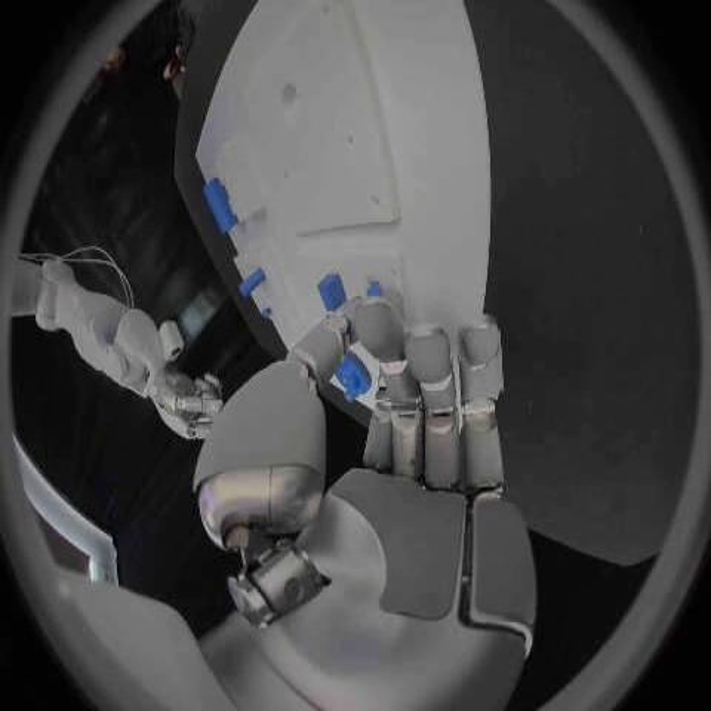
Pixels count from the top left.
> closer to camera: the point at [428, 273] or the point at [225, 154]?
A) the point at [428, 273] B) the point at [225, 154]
A
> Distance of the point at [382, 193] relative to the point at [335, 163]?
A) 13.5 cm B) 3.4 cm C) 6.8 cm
B
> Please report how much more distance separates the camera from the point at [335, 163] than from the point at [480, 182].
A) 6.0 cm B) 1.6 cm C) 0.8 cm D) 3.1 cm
D
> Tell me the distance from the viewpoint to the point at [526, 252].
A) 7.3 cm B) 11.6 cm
A
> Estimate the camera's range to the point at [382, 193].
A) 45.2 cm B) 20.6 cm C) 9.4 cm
C
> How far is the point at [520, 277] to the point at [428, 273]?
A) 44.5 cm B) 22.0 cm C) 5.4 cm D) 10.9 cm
C
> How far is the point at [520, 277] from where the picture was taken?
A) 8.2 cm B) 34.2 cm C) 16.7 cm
A
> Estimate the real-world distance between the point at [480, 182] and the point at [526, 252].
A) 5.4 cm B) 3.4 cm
B
